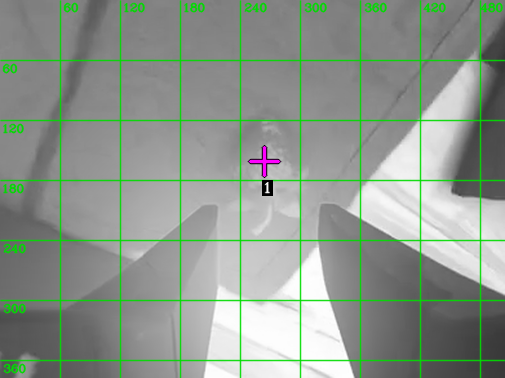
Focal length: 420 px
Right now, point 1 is 7 centimeters from the gripper tips.
